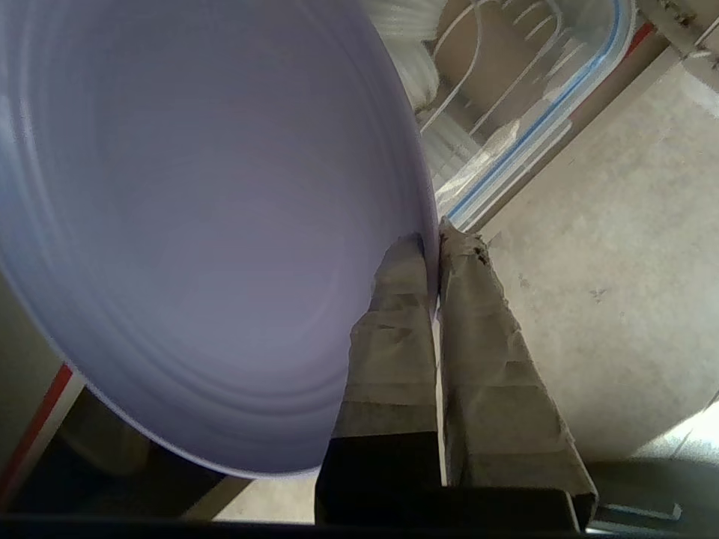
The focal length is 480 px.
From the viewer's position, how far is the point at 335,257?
0.607 feet

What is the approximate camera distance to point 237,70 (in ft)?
0.572

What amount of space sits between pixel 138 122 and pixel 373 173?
4.40 inches

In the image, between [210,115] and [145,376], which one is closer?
[210,115]

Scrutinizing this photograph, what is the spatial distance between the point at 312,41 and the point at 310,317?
0.337 feet

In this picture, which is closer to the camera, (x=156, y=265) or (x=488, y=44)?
(x=156, y=265)

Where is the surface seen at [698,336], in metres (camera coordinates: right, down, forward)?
(0.425, 0.084, 0.570)

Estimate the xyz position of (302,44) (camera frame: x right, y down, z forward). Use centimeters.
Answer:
(-1.8, -7.0, 15.2)

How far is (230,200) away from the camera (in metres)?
0.204

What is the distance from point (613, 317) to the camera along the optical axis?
2.020ft

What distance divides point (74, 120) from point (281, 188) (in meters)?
0.096

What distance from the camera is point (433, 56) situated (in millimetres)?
397

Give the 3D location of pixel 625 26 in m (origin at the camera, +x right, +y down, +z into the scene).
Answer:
(0.164, -0.150, 0.285)

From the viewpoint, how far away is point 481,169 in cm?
35.3

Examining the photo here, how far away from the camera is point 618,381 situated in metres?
0.630

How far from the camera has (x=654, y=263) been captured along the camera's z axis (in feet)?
1.896

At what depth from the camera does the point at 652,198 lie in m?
0.565

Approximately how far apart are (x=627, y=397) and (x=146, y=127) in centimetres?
66.1

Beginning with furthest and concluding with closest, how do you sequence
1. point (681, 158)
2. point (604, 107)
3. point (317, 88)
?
point (681, 158)
point (604, 107)
point (317, 88)

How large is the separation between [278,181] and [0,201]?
12.2 centimetres

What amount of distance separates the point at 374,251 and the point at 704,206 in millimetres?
552

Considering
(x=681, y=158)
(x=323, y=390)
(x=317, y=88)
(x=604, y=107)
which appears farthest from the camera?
(x=681, y=158)

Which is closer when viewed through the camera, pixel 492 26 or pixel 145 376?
pixel 145 376
